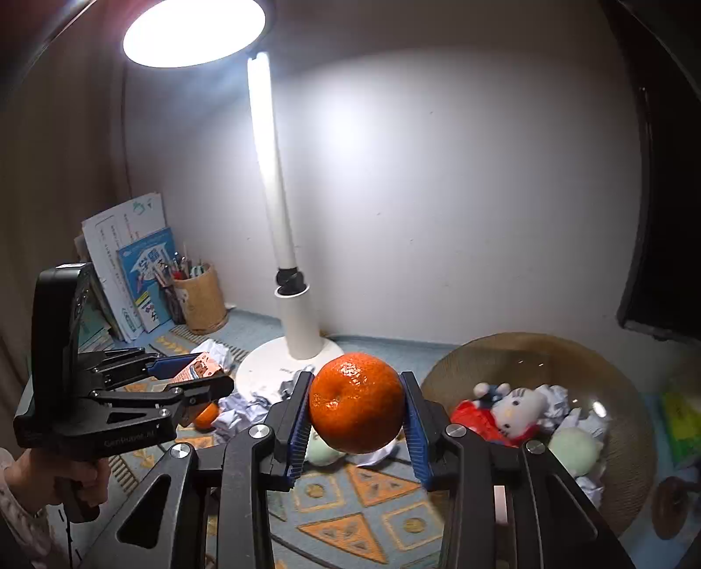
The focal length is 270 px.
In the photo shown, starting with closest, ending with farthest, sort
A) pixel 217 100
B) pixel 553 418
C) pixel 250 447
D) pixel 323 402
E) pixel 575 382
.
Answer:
pixel 250 447, pixel 323 402, pixel 553 418, pixel 575 382, pixel 217 100

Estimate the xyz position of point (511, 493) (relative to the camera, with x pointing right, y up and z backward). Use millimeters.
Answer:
(48, -57, -58)

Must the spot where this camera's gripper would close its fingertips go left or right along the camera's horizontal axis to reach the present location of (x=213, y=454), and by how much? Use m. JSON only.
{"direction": "left", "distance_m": 0.046}

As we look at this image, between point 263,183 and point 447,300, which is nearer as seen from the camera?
point 263,183

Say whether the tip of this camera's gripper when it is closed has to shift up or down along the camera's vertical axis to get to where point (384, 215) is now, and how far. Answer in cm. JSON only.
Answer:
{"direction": "up", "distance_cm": 15.6}

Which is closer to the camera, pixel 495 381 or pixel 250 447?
pixel 250 447

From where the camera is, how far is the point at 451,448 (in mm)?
70

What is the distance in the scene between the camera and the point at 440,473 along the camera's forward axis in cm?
6.3

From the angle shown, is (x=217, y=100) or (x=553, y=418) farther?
(x=217, y=100)

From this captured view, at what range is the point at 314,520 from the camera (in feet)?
0.652

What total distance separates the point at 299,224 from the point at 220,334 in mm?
280

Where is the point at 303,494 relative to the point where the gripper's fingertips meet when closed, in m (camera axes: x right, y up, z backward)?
(-0.054, -0.156, -0.096)

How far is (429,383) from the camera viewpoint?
27.7 cm

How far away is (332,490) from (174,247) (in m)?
0.628

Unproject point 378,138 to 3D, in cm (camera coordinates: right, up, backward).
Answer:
(3.0, 21.0, -28.6)

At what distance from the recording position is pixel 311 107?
29.1 centimetres

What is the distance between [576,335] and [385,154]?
14.17 inches

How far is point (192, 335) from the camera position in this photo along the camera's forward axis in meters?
0.491

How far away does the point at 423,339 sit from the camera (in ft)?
1.303

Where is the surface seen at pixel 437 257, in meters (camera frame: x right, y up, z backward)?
(0.106, 0.065, -0.333)

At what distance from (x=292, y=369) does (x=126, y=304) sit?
46.3cm

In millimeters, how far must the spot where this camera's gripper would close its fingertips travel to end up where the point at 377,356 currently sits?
286

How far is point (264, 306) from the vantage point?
505 mm

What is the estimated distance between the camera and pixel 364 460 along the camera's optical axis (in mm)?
260

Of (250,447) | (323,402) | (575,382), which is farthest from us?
(575,382)

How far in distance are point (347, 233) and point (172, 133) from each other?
1.616 feet

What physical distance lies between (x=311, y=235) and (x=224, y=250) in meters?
0.216
